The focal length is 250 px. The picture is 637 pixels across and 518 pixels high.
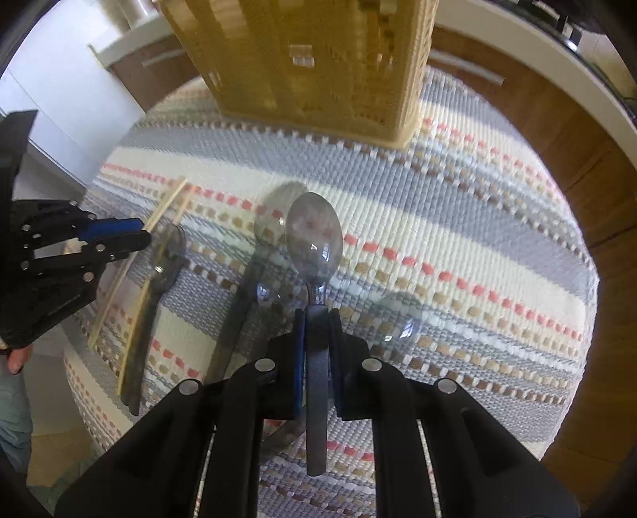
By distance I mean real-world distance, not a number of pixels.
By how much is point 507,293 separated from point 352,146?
154mm

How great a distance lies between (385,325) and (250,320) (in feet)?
0.271

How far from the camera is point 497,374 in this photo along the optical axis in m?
0.116

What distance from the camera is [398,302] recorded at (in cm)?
13.8

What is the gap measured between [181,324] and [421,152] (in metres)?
0.218

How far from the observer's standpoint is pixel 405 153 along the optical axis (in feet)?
0.537

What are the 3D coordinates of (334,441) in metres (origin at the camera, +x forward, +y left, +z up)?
(0.121, -0.010, -0.112)

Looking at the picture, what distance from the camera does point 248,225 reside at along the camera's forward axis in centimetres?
16.4

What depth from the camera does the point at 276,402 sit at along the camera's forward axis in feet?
0.219

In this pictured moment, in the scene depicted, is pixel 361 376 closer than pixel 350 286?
Yes

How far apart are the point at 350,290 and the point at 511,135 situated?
8.53 inches

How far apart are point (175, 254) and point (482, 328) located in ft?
0.736

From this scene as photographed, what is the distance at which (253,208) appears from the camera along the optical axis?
0.167 meters

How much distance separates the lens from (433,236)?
0.479ft

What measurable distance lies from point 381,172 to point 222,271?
13.0 cm

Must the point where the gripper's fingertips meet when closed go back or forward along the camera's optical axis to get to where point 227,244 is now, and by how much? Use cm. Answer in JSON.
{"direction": "forward", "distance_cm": 3.3}

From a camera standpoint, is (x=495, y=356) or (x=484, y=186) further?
(x=484, y=186)

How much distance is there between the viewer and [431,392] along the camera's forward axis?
0.205ft

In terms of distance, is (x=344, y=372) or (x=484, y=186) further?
(x=484, y=186)

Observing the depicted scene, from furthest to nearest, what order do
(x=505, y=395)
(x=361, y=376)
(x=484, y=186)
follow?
1. (x=484, y=186)
2. (x=505, y=395)
3. (x=361, y=376)

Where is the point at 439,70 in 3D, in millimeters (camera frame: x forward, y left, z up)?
(206, -150, 232)

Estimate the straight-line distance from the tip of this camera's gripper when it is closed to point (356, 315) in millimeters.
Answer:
24

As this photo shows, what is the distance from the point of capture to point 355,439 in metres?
0.120

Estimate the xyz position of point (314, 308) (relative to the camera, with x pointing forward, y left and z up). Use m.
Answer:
(0.116, 0.002, -0.023)

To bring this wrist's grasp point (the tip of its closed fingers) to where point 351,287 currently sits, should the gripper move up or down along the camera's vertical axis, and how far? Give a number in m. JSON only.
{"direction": "up", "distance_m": 0.020}

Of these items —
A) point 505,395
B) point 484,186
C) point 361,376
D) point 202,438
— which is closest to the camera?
point 202,438

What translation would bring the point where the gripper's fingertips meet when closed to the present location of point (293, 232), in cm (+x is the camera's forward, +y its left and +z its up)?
(0.1, 1.4, 5.1)
